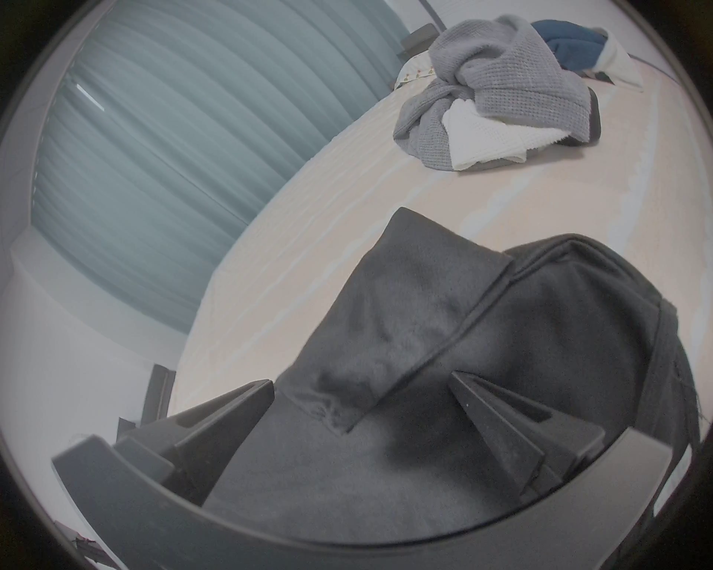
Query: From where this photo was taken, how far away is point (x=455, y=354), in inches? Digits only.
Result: 3
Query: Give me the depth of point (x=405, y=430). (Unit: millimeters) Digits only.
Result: 74
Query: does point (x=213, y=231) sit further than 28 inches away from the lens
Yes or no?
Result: yes
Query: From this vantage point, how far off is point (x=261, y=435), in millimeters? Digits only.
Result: 129
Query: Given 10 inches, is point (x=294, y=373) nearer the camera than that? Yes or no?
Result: yes
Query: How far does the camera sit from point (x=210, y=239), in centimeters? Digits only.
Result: 121
